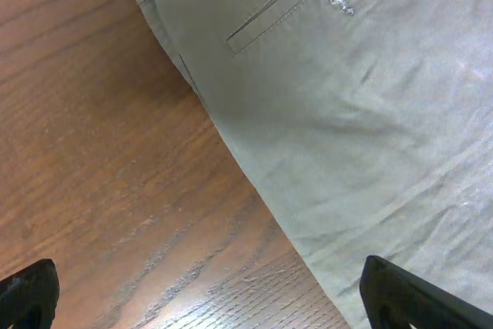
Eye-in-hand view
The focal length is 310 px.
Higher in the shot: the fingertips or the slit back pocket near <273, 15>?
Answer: the slit back pocket near <273, 15>
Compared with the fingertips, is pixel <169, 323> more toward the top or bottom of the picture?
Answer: bottom
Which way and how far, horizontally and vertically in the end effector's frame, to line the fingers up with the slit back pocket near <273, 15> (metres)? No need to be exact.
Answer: 0.04 metres right and 0.08 metres up
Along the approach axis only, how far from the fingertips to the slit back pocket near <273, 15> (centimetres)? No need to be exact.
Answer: 14 centimetres
